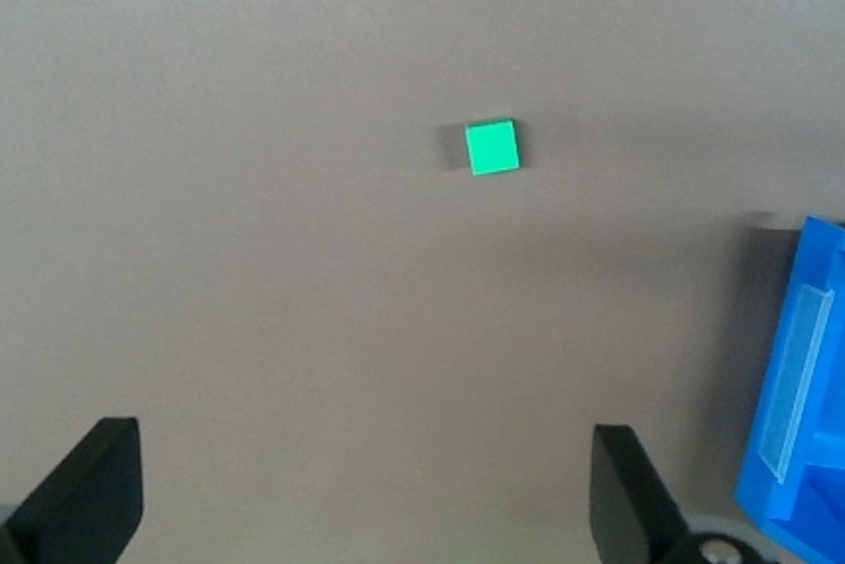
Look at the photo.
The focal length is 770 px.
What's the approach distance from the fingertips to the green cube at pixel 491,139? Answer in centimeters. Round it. It's 42 centimeters.
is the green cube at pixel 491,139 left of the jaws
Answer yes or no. No
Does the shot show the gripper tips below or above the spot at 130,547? The gripper tips appear above the spot at 130,547 in the shot.
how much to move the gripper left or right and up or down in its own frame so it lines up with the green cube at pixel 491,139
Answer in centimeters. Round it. The gripper should go 7 centimeters to the right and 6 centimeters up.
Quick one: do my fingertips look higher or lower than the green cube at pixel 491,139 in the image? In the image, the fingertips appear lower than the green cube at pixel 491,139.
